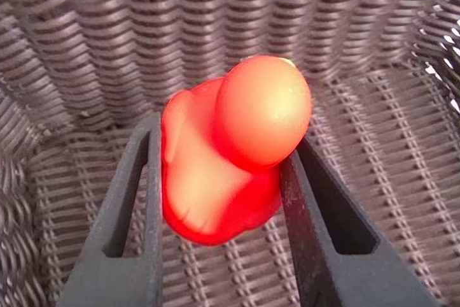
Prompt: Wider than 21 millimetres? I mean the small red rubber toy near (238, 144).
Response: Yes

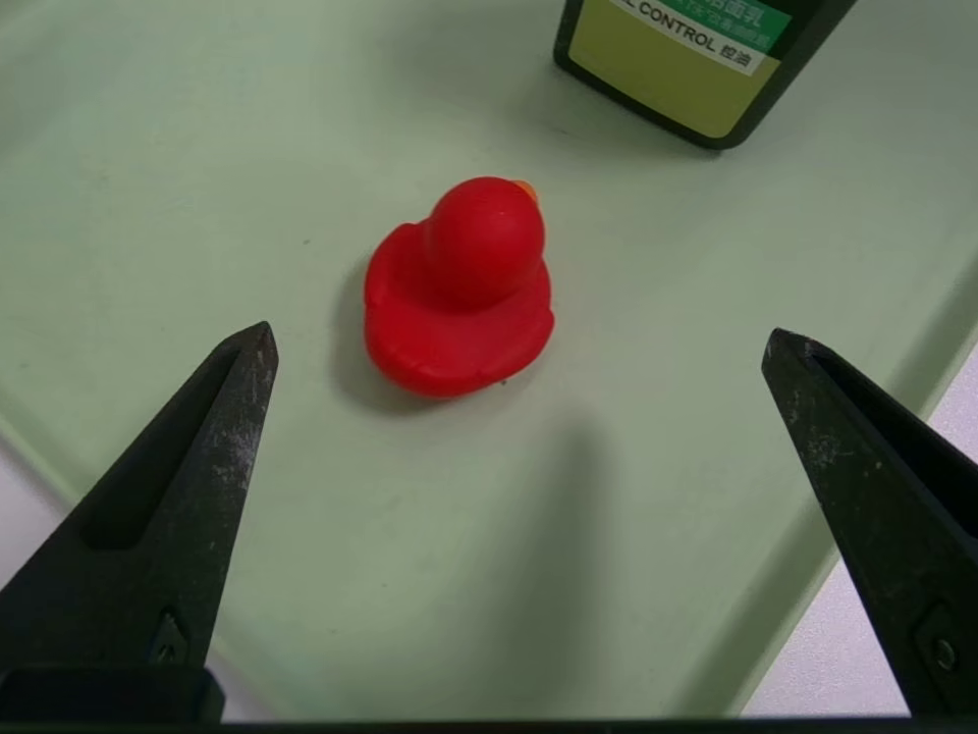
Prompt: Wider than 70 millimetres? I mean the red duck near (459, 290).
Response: No

